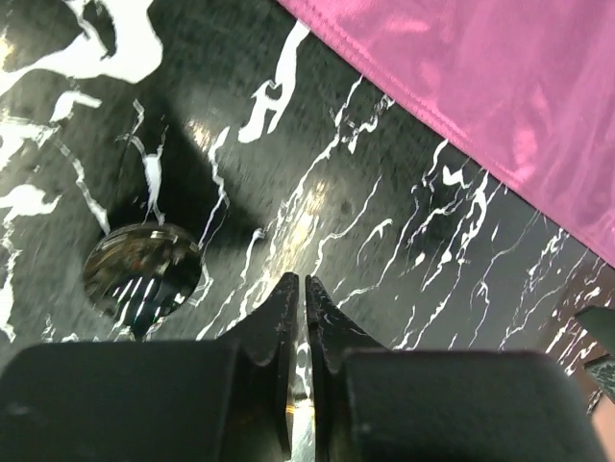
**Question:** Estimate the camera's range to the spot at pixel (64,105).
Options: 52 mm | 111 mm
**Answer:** 111 mm

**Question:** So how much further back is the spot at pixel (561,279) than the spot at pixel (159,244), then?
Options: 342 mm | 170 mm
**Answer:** 170 mm

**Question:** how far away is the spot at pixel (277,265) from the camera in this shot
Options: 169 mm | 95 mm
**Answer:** 169 mm

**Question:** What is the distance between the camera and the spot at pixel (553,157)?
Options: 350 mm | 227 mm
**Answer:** 227 mm

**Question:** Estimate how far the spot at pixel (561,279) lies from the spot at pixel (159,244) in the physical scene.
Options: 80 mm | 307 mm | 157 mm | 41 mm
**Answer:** 307 mm

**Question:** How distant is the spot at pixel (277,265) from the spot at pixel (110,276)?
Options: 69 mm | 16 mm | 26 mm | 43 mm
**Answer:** 69 mm

